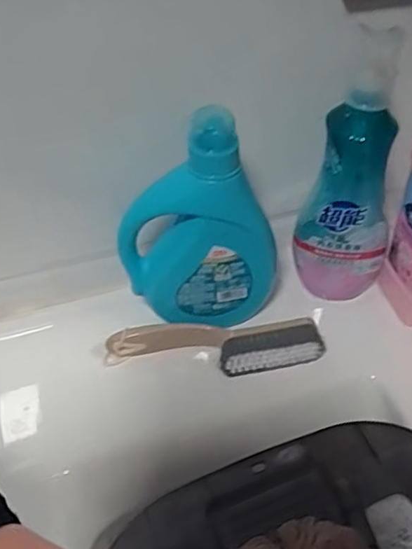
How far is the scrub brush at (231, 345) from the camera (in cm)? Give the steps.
Edges: (105, 357), (325, 347)
True span parallel to the image plane ≈ 22.3 cm
Apparent span = √((325 − 105)² + (357 − 347)²) = 220 px
Focal length ≈ 540 px
Depth = focal length × true span ÷ apparent span = 540 × 22.3 ÷ 220 = 54.7 cm
